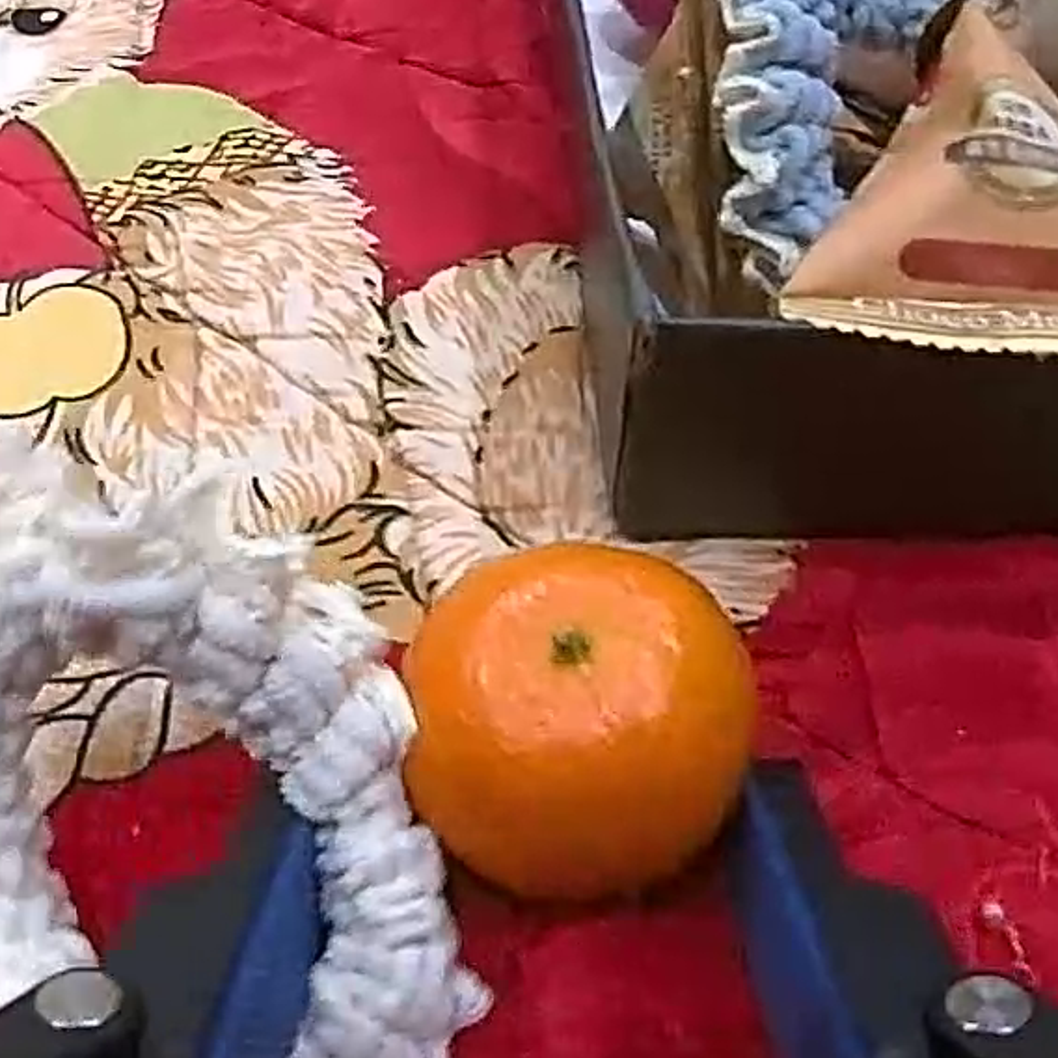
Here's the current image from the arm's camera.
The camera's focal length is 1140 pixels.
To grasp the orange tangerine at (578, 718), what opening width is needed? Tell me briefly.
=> 0.034 m or so.
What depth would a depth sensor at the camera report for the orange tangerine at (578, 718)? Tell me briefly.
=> Maybe 0.107 m.
